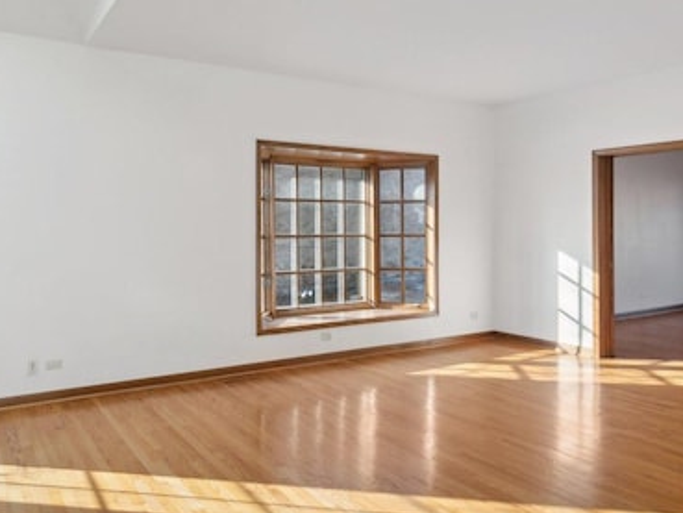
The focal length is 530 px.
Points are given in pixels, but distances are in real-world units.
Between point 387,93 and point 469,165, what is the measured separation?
1.34 m

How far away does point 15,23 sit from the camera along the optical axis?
125 inches

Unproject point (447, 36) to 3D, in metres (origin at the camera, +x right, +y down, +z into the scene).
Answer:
(0.71, -1.56, 3.91)

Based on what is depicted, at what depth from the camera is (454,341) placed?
20.1ft

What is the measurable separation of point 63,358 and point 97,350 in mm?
241

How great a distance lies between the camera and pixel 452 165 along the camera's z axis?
605 centimetres

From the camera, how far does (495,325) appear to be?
6515 millimetres

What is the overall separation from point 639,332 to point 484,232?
86.0 inches

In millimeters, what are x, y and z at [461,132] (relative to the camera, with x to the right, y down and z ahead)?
(1255, -1368, 6131)

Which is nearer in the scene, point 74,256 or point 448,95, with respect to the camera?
point 74,256

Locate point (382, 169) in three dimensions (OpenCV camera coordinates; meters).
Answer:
(0.38, -0.92, 5.76)

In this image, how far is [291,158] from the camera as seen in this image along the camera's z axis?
506 cm

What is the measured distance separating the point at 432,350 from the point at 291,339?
5.28 feet

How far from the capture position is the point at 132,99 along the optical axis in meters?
3.84

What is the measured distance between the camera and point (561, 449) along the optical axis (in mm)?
3326

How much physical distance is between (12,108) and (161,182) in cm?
119

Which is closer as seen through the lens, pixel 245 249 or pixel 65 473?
pixel 65 473

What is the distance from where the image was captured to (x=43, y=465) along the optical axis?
104 inches

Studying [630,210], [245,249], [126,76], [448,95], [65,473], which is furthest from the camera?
[630,210]

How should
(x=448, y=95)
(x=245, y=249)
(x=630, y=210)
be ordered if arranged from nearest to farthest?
(x=245, y=249)
(x=448, y=95)
(x=630, y=210)

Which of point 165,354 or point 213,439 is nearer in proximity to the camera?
point 213,439

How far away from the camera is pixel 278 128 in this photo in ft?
15.4

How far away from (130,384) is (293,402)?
125cm
